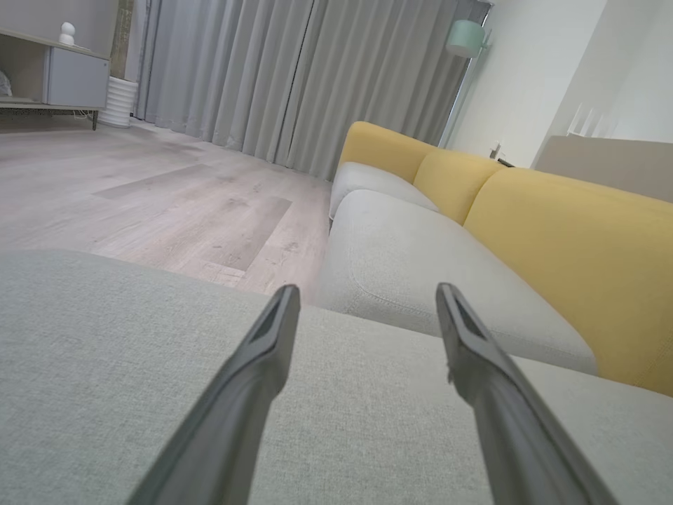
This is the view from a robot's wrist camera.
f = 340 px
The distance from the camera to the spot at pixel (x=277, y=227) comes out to 5.8 ft.
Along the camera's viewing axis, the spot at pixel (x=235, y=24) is 10.4 ft out.
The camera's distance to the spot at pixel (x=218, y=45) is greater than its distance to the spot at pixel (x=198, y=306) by 9.4 ft.
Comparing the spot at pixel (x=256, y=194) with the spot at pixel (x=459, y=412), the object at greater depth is the spot at pixel (x=256, y=194).
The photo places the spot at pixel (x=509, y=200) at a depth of 4.2 ft.
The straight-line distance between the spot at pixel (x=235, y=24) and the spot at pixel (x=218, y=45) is 0.8 ft.
